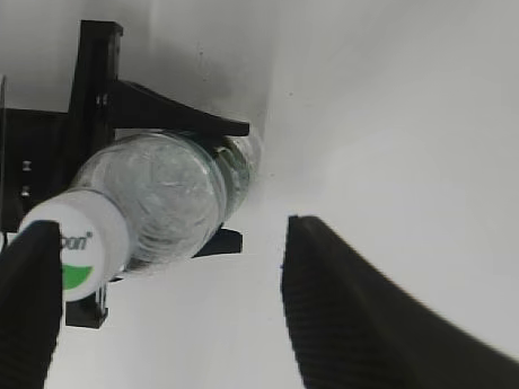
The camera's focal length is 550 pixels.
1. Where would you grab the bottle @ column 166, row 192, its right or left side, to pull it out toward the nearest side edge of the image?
left
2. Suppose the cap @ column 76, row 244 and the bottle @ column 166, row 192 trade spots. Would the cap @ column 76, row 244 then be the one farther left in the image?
no
